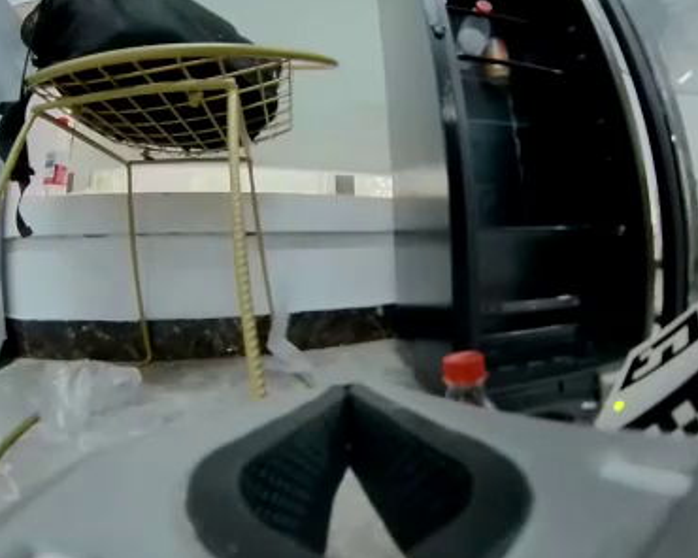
**what depth is the surface at (114, 29) at
(in cm) Roughly is fine. Answer in a sentence.**
Looking through the camera, the surface at (114, 29) is about 17 cm away.

**Could you check which is nearer to the camera, the surface at (238, 144) or the surface at (283, 296)? Answer in a sentence.**
In the comparison between the surface at (238, 144) and the surface at (283, 296), the closer to the camera is the surface at (238, 144).

**Give the depth of the surface at (365, 83) relative to the camera. (in cm) Roughly is fine. Answer in a sentence.**
The surface at (365, 83) lies at roughly 92 cm from the camera.

**Could you estimate how far the surface at (99, 328) is from the camera in cm? Roughly is fine. Answer in a sentence.**
The depth of the surface at (99, 328) is 55 cm.

**Tell me the distance from the viewpoint to the surface at (108, 415). (in cm) Roughly is fine. Answer in a sentence.**
The camera's distance to the surface at (108, 415) comes out to 34 cm.

**From where this photo was taken, how far away is the surface at (448, 129) in cm? Roughly is fine. Answer in a sentence.**
Relative to the camera, the surface at (448, 129) sits at a depth of 31 cm.

**How far is it from the surface at (99, 328) over to the surface at (365, 83) in cm? Roughly is fine. Answer in a sentence.**
The surface at (99, 328) and the surface at (365, 83) sit about 116 cm from each other.

